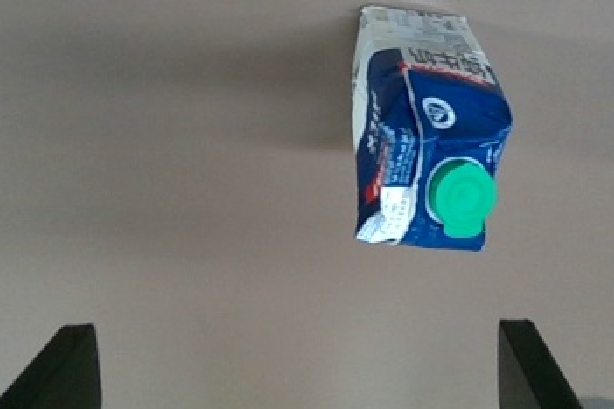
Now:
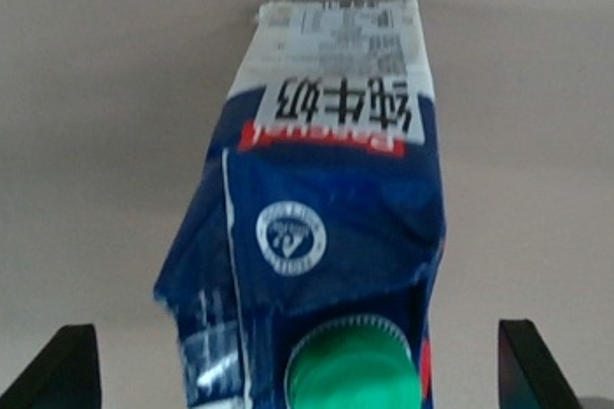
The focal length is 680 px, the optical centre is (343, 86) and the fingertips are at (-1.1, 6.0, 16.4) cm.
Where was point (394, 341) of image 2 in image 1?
[482, 171]
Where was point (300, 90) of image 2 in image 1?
[419, 52]
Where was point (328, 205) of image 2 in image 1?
[454, 102]
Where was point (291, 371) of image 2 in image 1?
[434, 176]
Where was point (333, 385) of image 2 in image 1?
[455, 184]
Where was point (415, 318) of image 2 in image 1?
[492, 163]
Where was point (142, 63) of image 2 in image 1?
[274, 35]
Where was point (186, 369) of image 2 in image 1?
[387, 166]
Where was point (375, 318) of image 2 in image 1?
[474, 160]
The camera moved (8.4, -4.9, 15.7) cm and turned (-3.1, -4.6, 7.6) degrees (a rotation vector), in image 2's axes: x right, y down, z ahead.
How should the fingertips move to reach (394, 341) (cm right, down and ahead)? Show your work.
Match in image 1: (482, 171)
Lens distortion: small
Without the rotation = (482, 171) rotated by (3.1, 4.6, -7.6) degrees = (547, 112)
Disparity in y = 112 - 341 = -229 px
Pixels from centre = 112 - 86 = 26 px
Depth = (focal length * move down - pixels from centre * move ahead) / disparity = (680 * (-4.9) - 26 * 15.7) / (-229) = (-3332 - 408.2) / (-229) = -3740.2 / (-229) = 16.3 cm
Right of the camera = (x - centre x) * depth / focal length = (394 - 343) * 16.3 / 680 = 1.2 cm
Down from the camera = (y - centre y) * depth / focal length = (341 - 86) * 16.3 / 680 = 6.1 cm
From the fingertips = (right, down, depth) - fingertips = (1.2, 6.1, 16.3) - (-1.1, 6.0, 16.4) = (2.3, 0.1, -0.1) cm
Between the fingers? maybe
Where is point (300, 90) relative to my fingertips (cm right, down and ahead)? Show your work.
Match in image 1: (419, 52)
Lens distortion: small
Without the rotation = (419, 52) rotated by (3.1, 4.6, -7.6) degrees = (467, 1)
Disparity in x = 467 - 300 = 167 px
Pixels from centre = 467 - 343 = 124 px
Depth = (focal length * move right - pixels from centre * move ahead) / disparity = (680 * 8.4 - 124 * 15.7) / 167 = (5712 - 1946.8) / 167 = 3765.2 / 167 = 22.5 cm
Right of the camera = (x - centre x) * depth / focal length = (300 - 343) * 22.5 / 680 = -1.4 cm
Down from the camera = (y - centre y) * depth / focal length = (90 - 86) * 22.5 / 680 = 0.1 cm
From the fingertips = (right, down, depth) - fingertips = (-1.4, 0.1, 22.5) - (-1.1, 6.0, 16.4) = (-0.3, -5.9, 6.1) cm
Between the fingers? no
